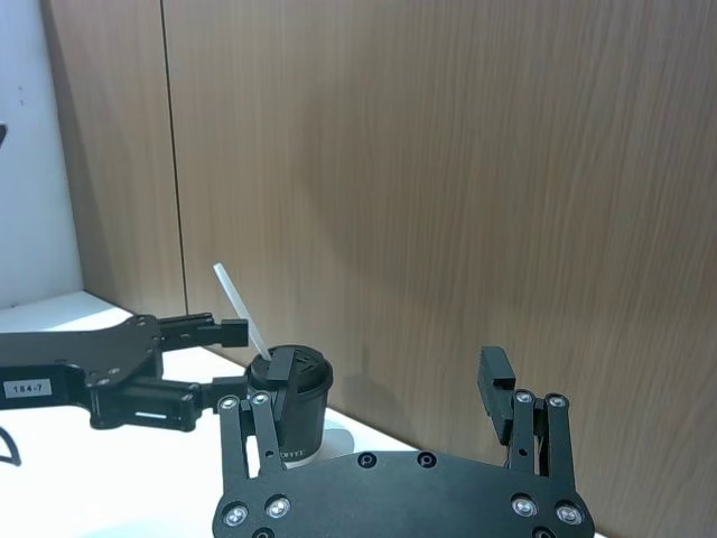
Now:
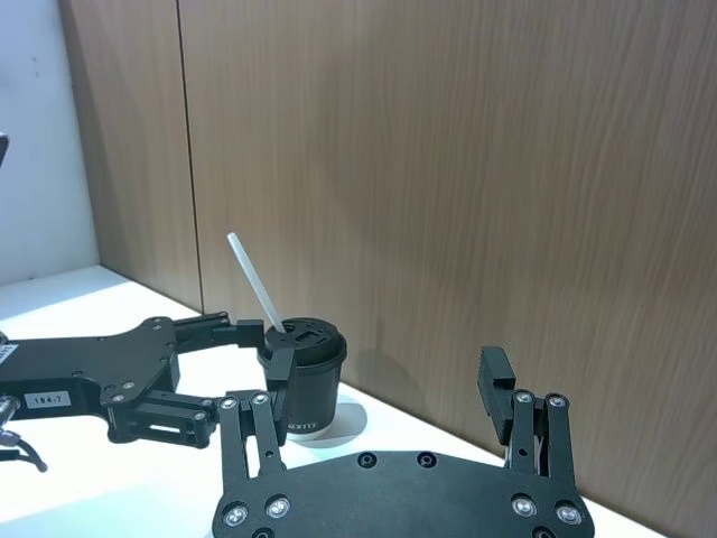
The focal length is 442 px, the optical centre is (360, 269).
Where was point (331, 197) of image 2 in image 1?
[315, 225]
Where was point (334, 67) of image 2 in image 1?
[317, 101]
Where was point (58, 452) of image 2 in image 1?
[40, 487]
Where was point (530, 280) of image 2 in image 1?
[510, 306]
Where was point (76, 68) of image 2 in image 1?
[62, 97]
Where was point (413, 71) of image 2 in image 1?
[394, 105]
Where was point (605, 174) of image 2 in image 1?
[577, 205]
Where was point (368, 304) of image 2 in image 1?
[353, 329]
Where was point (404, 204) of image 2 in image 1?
[387, 232]
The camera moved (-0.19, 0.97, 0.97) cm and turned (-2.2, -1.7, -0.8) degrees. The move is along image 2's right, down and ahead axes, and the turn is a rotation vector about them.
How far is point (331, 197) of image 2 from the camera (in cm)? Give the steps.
Same point in image 1: (315, 225)
Lens distortion: small
With the camera's turn undone = (315, 225) rotated by (2.2, 1.7, 0.8) degrees = (329, 207)
Parallax in y = 207 - 197 = 10 px
Pixels from centre = 207 - 269 = -62 px
Depth = (focal length * move down - pixels from centre * move ahead) / parallax = (442 * 0.97 - (-62) * 0.97) / 10 = (428.74 - (-60.14)) / 10 = 488.88 / 10 = 48.9 cm
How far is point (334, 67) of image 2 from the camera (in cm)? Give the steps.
Same point in image 1: (317, 101)
Lens distortion: small
With the camera's turn undone = (317, 101) rotated by (2.2, 1.7, 0.8) degrees = (332, 81)
Parallax in y = 81 - 67 = 14 px
Pixels from centre = 81 - 269 = -188 px
Depth = (focal length * move down - pixels from centre * move ahead) / parallax = (442 * 0.97 - (-188) * 0.97) / 14 = (428.74 - (-182.36)) / 14 = 611.1 / 14 = 43.6 cm
